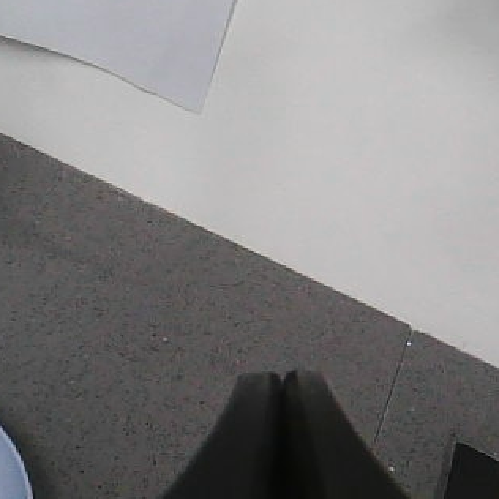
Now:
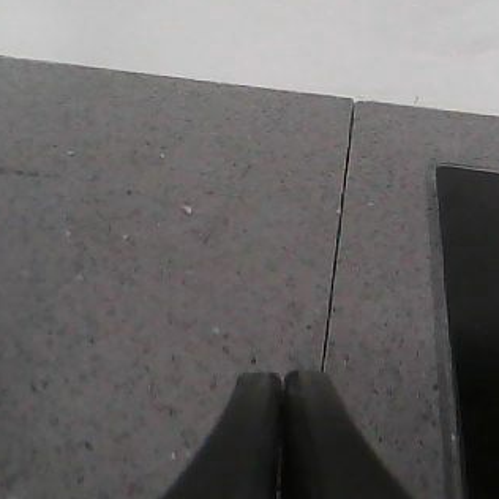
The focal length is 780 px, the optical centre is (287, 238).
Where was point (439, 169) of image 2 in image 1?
[459, 445]
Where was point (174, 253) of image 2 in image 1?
hidden
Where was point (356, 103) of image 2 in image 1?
[412, 332]
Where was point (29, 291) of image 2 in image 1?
out of view
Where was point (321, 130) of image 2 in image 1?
[374, 364]
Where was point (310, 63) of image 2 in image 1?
[384, 286]
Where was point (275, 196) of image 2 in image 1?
hidden
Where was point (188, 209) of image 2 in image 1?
hidden
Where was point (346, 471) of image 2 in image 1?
on the gripper
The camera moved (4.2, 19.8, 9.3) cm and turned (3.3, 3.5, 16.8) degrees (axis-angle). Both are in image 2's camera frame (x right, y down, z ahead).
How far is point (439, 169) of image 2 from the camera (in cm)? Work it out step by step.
Match in image 1: (459, 445)
Lens distortion: small
With the camera's turn undone = (459, 445) rotated by (-3.3, -3.5, -16.8) degrees = (471, 438)
Parallax in y = 438 - 169 = 269 px
Pixels from centre = 438 - 238 = 200 px
Depth = (focal length × move down - pixels from centre × move ahead) / parallax = (780 × 19.8 - 200 × 9.3) / 269 = (15444 - 1860) / 269 = 13584 / 269 = 50.5 cm
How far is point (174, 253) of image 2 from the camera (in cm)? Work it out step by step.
Match in image 1: hidden, so can't triangulate
Depth by eye ≈ 41.4 cm
